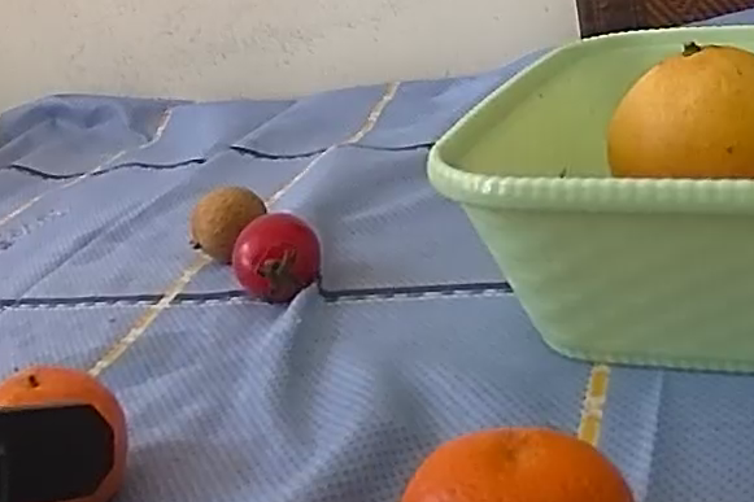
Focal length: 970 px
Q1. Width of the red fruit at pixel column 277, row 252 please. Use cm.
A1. 2.7 centimeters

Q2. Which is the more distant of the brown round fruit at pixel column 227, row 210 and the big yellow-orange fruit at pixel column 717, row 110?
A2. the brown round fruit

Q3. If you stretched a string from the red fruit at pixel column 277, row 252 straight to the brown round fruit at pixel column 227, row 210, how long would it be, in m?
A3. 0.048 meters

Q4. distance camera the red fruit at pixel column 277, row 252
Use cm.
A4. 28.9 centimeters

